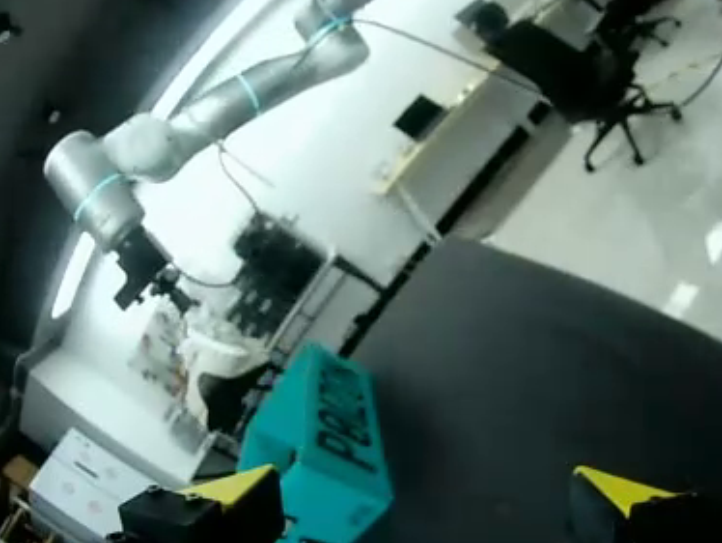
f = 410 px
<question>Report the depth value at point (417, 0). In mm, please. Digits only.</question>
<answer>2903</answer>
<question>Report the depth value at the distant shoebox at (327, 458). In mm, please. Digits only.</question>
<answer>526</answer>
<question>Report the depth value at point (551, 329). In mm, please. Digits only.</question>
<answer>473</answer>
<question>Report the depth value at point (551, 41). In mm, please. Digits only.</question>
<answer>1520</answer>
